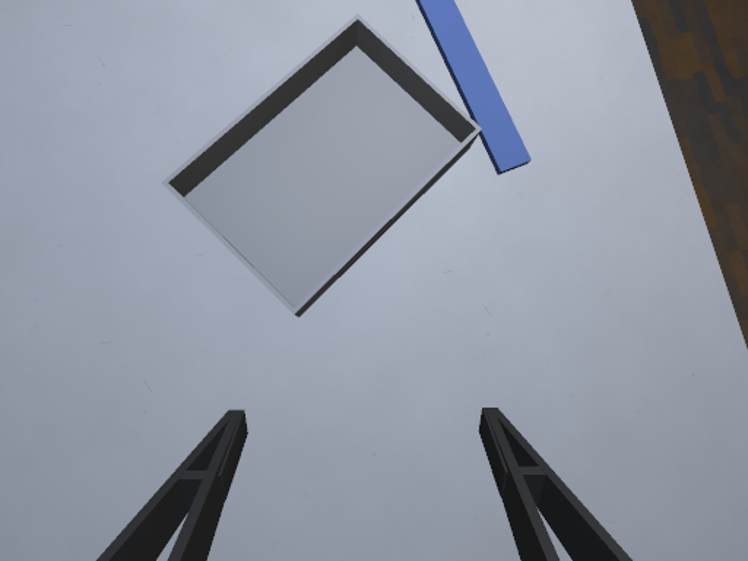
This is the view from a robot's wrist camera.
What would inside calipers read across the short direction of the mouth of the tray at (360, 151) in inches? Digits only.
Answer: 4.7
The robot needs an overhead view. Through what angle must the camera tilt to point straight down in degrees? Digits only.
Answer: 10
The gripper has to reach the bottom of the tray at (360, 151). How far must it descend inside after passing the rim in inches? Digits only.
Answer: 1.1
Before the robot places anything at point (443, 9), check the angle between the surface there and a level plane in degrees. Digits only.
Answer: 0
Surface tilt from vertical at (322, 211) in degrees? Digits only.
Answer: 90
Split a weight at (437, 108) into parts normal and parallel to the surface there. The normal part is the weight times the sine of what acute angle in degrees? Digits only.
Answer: 1
